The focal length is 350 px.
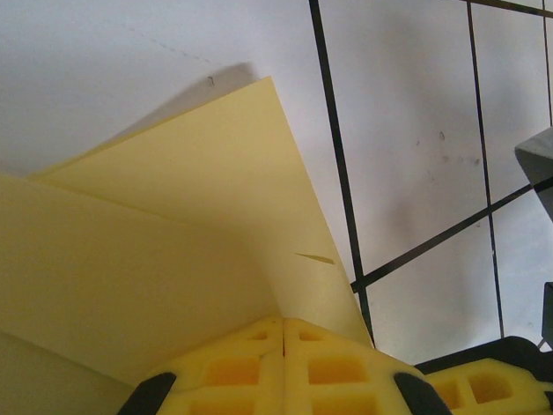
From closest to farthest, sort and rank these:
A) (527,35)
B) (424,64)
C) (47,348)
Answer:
(47,348) → (424,64) → (527,35)

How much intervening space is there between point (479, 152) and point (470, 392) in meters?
0.112

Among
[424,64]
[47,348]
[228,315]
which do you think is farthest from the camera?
[424,64]

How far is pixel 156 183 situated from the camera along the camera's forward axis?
0.075 m

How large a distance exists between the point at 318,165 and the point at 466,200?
0.304 ft

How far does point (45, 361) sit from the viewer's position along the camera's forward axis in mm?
64

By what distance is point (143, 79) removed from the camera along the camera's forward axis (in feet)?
0.245

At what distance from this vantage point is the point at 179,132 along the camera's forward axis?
0.257 ft

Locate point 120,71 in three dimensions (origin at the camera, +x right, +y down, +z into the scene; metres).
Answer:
(-0.033, -0.028, 0.072)

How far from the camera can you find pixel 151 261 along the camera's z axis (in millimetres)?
74

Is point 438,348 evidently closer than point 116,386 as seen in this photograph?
No

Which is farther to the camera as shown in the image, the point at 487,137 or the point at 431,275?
the point at 487,137

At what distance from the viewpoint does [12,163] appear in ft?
0.201

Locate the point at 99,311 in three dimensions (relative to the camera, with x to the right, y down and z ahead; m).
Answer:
(-0.035, 0.021, 0.068)

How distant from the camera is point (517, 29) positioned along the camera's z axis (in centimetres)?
19.2

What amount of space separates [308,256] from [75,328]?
59mm

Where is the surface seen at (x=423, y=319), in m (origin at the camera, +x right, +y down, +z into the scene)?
(0.059, 0.045, 0.139)

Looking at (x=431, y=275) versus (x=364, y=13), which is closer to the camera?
(x=364, y=13)

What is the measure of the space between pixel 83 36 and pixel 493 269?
195 millimetres

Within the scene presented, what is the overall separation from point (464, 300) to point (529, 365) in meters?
0.063

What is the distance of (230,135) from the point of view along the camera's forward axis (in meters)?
0.086

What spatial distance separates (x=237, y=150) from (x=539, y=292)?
22.6 centimetres

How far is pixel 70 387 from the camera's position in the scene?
6.6cm
